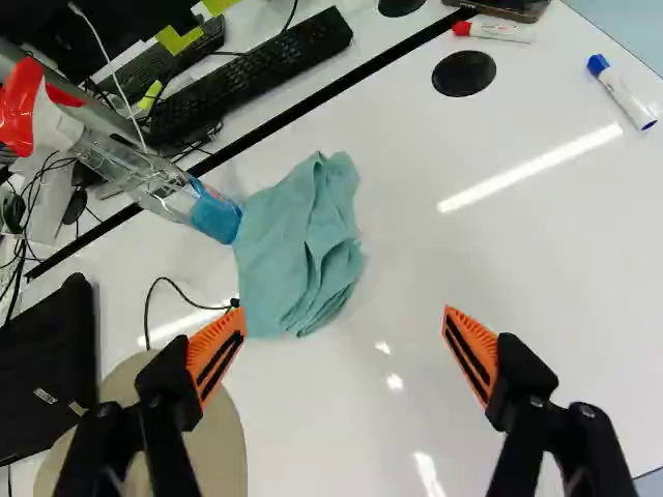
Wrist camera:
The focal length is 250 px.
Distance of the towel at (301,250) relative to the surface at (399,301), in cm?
14.0 centimeters.

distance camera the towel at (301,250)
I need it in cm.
32.2 centimeters.

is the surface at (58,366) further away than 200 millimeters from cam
Yes.

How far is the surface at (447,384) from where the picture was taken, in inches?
10.6 inches.

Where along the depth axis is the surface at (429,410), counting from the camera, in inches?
10.5 inches.

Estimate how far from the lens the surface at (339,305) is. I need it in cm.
31.6 centimeters.

